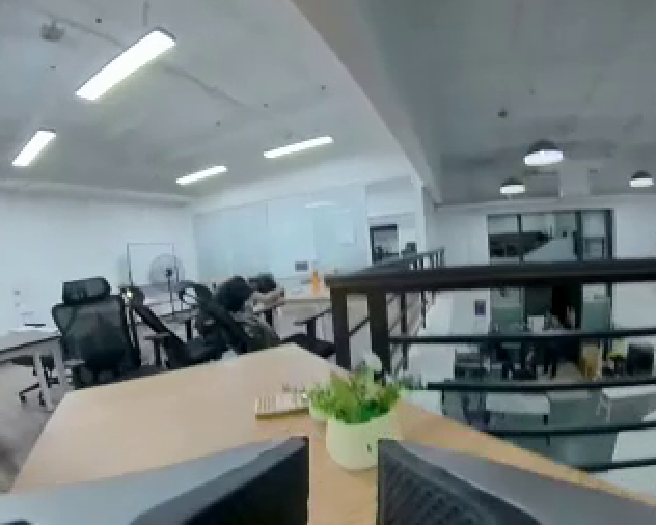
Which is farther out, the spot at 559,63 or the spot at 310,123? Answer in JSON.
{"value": "spot at 310,123"}
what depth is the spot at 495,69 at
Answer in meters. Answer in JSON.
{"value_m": 3.56}
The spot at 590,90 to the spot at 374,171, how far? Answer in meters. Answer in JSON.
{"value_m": 3.87}
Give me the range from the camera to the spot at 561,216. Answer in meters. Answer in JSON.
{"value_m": 5.90}
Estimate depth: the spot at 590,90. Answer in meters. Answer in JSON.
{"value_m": 3.67}
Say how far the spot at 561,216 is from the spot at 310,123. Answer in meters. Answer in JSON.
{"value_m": 5.66}
